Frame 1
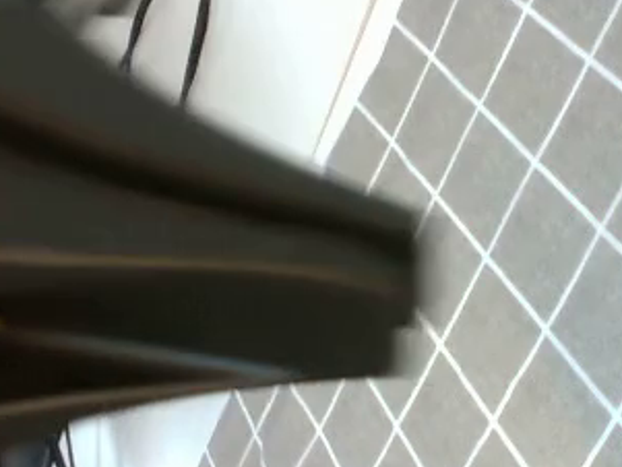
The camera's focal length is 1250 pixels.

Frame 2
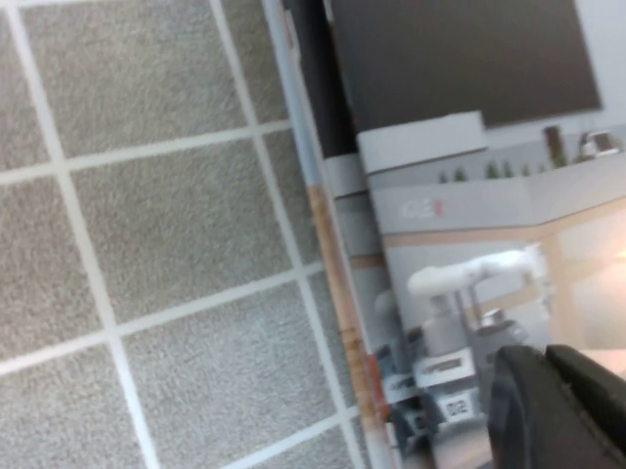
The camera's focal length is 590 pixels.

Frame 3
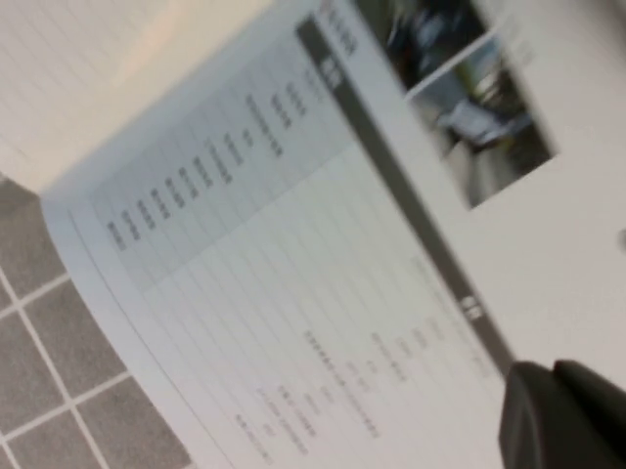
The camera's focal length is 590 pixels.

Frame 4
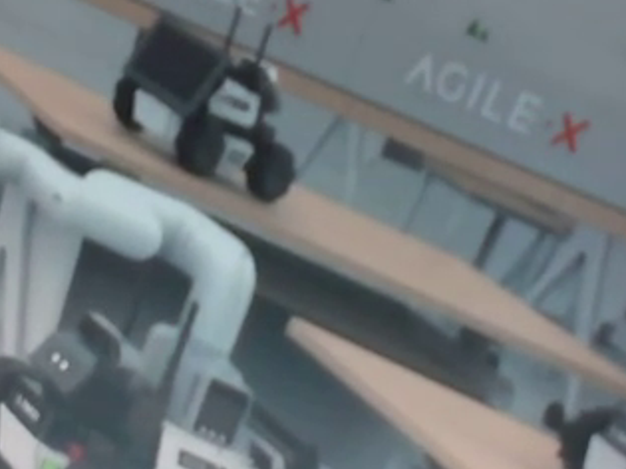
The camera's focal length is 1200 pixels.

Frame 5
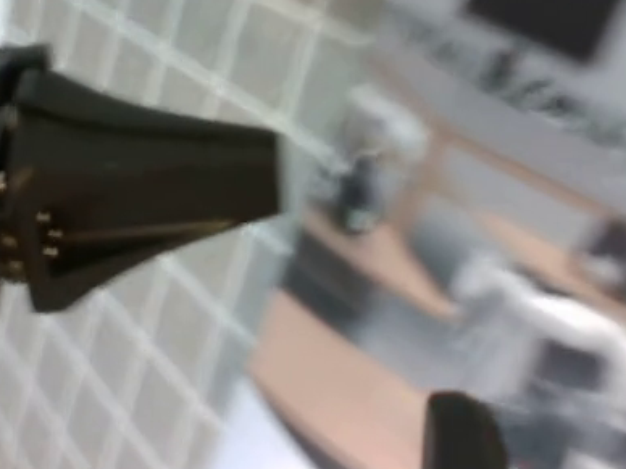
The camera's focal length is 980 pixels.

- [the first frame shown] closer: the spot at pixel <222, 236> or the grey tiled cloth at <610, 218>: spot at pixel <222, 236>
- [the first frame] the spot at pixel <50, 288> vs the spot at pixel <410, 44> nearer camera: spot at pixel <50, 288>
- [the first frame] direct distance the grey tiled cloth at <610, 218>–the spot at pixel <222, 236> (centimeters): 25.0
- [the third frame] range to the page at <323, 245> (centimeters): 20.2
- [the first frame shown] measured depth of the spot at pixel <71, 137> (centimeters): 16.7
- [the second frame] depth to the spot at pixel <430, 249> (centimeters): 17.7
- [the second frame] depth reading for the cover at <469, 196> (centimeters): 18.3
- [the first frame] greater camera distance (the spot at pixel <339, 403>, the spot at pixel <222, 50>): spot at pixel <222, 50>
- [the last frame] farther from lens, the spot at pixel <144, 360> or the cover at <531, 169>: spot at pixel <144, 360>
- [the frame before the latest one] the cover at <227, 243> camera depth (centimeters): 16.1
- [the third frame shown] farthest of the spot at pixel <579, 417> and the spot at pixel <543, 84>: spot at pixel <543, 84>
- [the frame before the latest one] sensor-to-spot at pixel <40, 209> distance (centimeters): 17.7
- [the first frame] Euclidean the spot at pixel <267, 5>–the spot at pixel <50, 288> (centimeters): 52.7
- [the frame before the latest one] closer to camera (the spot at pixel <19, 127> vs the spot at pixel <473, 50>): spot at pixel <473, 50>
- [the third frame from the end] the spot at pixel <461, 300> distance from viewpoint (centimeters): 20.0
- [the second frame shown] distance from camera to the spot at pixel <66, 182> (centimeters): 15.3
